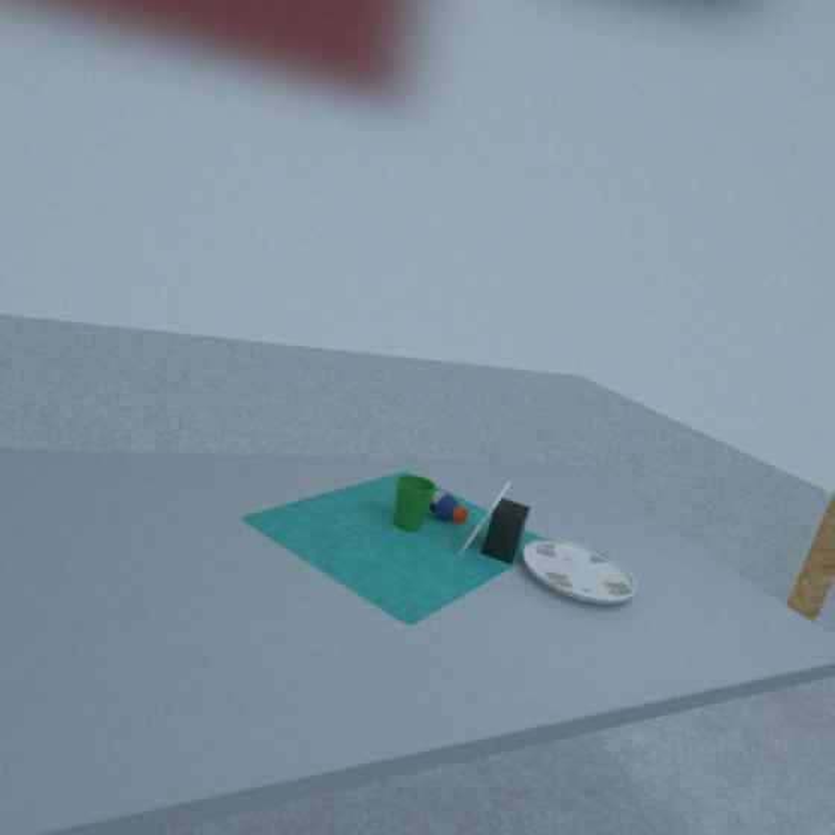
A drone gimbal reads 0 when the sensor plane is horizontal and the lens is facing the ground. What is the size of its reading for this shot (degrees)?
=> 74
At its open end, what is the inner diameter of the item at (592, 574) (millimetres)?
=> 175
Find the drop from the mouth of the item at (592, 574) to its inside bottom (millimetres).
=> 16
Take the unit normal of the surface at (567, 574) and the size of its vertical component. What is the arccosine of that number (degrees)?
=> 0
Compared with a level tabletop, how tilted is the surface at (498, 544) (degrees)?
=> 90
